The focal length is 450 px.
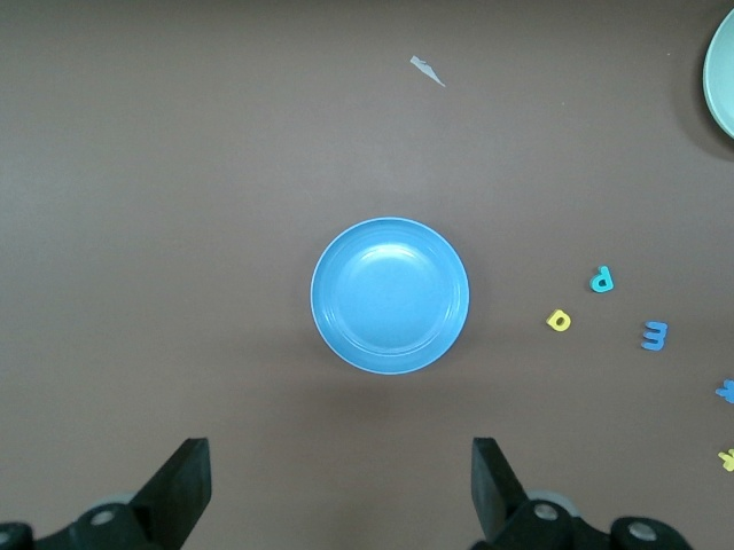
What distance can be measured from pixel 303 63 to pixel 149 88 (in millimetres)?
202

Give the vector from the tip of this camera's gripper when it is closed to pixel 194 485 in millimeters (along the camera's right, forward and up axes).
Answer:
(-44, -28, -1)

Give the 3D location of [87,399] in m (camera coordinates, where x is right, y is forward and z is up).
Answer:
(-0.390, 0.607, -0.165)

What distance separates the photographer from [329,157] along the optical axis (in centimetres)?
56.7

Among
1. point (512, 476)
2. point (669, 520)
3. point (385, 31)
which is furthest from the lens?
point (669, 520)

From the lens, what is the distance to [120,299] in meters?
0.594

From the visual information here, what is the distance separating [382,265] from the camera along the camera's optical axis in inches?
22.43

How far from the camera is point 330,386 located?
592 millimetres

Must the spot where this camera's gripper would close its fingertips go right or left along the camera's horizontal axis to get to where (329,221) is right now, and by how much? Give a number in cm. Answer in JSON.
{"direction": "left", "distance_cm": 4.2}

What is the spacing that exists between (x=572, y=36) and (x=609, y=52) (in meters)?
0.049

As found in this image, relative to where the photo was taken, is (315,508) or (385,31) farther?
(315,508)

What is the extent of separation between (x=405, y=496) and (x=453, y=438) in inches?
4.13

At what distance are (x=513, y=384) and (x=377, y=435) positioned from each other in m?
0.192

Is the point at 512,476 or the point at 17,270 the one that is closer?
the point at 512,476

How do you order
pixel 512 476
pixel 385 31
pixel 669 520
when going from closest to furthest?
pixel 512 476, pixel 385 31, pixel 669 520

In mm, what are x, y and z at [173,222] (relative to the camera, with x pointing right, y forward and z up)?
(-259, 582, 75)

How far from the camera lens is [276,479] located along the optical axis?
1.987ft

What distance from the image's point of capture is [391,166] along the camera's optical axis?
0.565 meters

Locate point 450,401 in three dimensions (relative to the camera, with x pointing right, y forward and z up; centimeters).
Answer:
(10.5, 58.7, -16.1)

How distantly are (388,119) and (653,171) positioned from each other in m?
0.339

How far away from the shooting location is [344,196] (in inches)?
22.47

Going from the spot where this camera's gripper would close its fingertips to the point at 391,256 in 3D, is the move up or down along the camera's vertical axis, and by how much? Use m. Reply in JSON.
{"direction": "up", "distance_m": 0.093}

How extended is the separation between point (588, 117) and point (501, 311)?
0.869ft

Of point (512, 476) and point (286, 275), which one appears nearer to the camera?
point (512, 476)

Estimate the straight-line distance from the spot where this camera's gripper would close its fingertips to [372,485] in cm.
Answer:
48.7

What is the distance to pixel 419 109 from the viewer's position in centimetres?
55.7

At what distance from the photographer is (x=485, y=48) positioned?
0.547m
